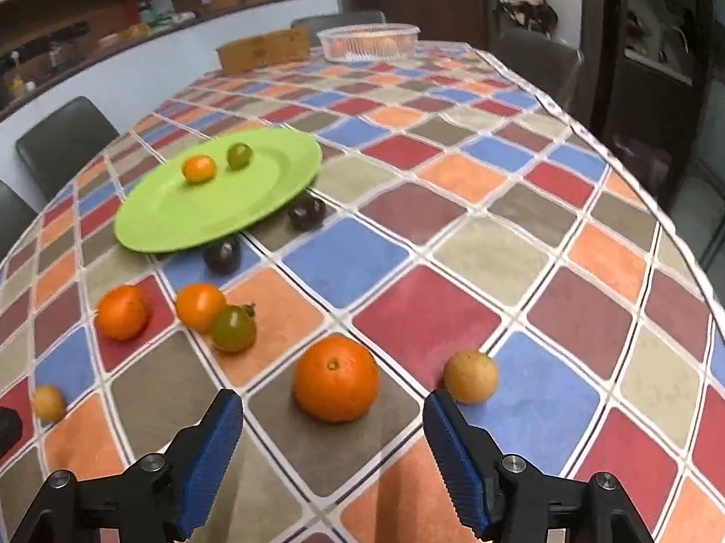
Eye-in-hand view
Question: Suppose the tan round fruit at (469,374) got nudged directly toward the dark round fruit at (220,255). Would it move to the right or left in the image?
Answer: Left

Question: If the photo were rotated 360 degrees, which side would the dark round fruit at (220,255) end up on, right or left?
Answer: Left

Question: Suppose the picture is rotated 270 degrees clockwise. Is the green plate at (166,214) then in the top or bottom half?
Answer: Bottom

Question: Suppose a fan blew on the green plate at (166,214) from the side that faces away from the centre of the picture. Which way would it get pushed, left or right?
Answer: Right

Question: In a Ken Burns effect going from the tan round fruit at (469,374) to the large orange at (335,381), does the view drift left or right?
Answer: Left

